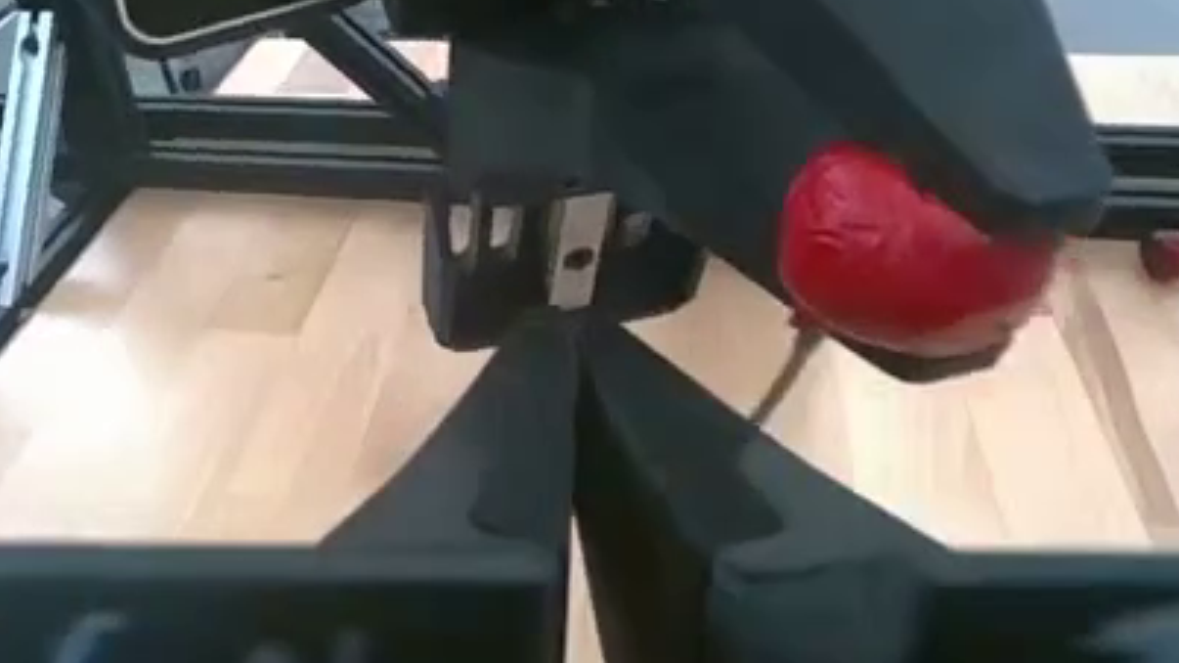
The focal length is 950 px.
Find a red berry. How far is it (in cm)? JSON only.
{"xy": [925, 286], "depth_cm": 8.1}
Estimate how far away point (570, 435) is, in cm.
7.7
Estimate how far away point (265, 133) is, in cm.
56.3
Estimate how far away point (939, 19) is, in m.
0.086
